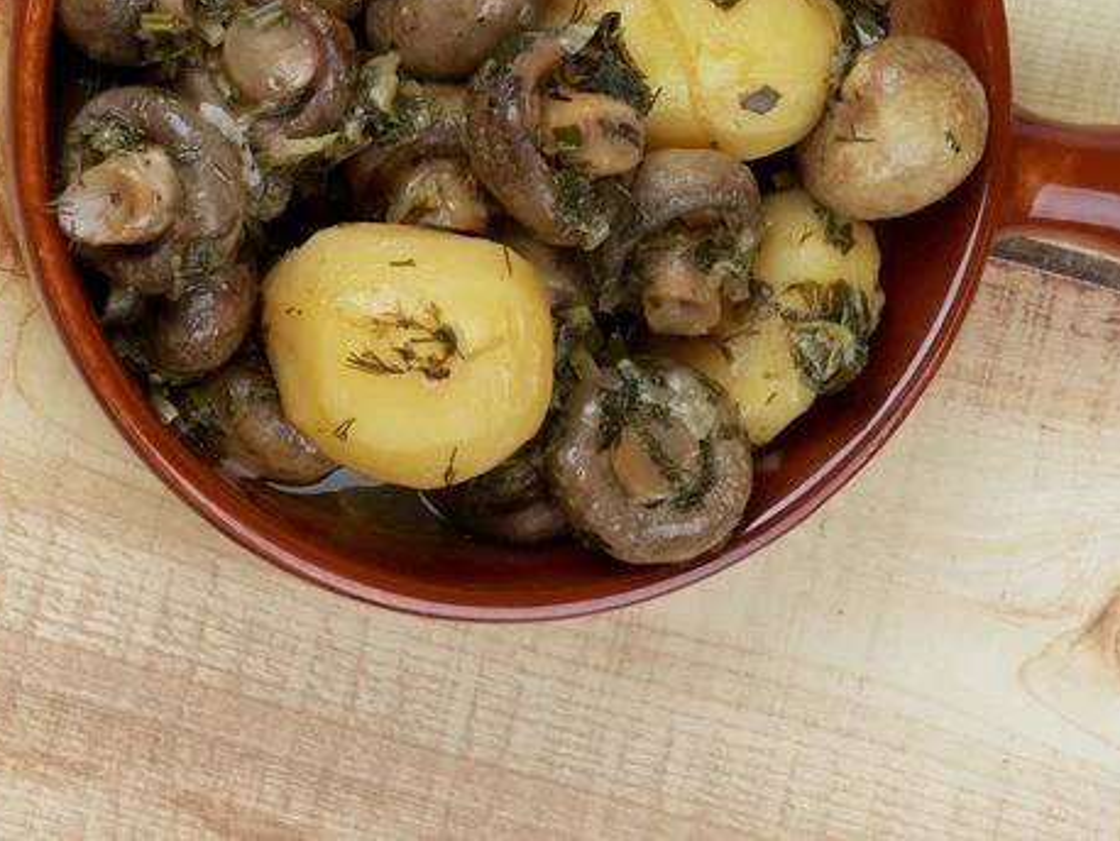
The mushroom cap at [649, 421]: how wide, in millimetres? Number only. 38
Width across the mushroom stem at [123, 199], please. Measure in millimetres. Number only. 15
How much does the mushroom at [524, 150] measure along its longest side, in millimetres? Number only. 36
